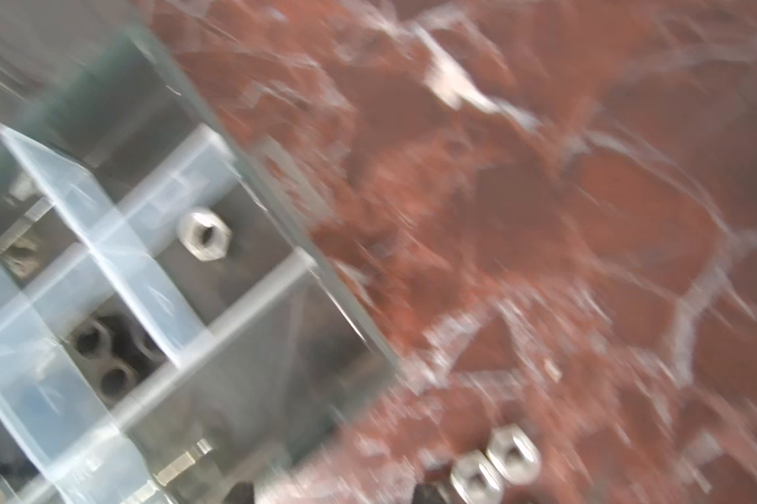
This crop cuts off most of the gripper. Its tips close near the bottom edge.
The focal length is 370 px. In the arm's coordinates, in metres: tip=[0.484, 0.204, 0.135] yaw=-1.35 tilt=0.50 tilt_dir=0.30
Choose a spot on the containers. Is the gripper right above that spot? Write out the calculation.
Containers: at (65, 184)
Going straight down, the gripper lands at: (334, 388)
Error right in the image ≈ -0.126 m
Error up in the image ≈ 0.100 m
Image right, in the arm's axes = (cos(yaw), sin(yaw)) = (cos(-1.35), sin(-1.35)) = (0.219, -0.976)
Image up, in the arm's axes = (-sin(yaw), cos(yaw)) = (0.976, 0.219)
Move = error right × image right + error up × image up = -0.126 × (0.219, -0.976) + 0.100 × (0.976, 0.219) = (0.070, 0.145) m
Target = tip + move = (0.484, 0.204) + (0.070, 0.145) = (0.554, 0.349) m
Distance to move = √(0.070² + 0.145²) = 0.161 m
Lined up (within 0.02 m)? 0.161 ≥ 0.02, so no
